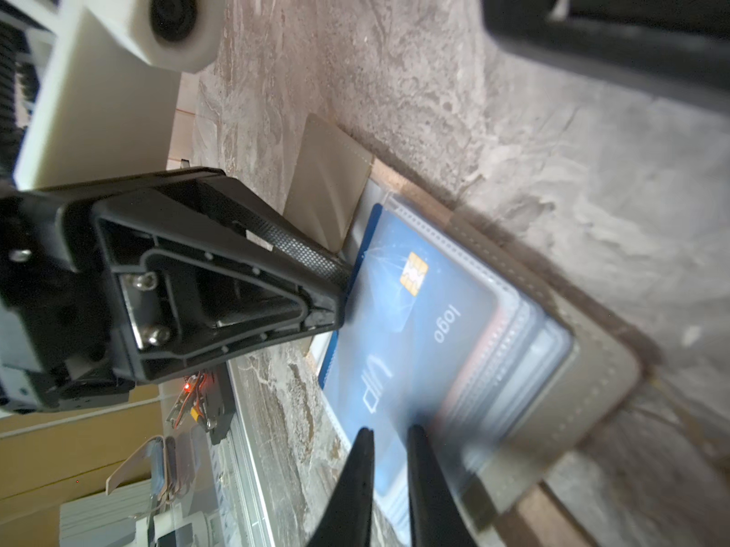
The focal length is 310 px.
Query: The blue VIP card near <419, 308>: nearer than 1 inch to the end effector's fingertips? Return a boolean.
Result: false
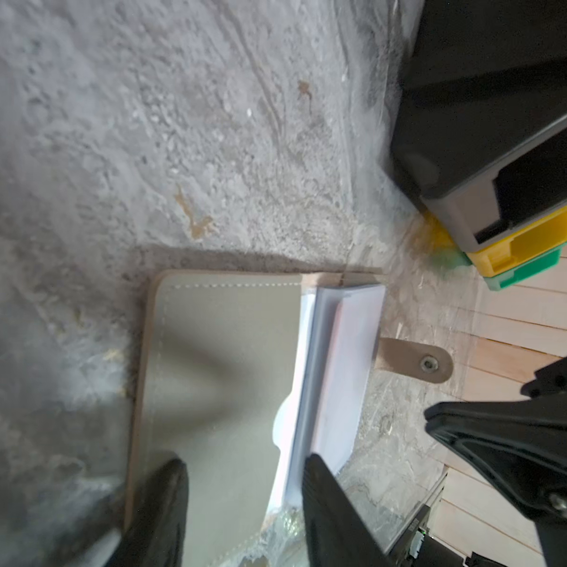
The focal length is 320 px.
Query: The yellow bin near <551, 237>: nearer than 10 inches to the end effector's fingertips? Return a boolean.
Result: false
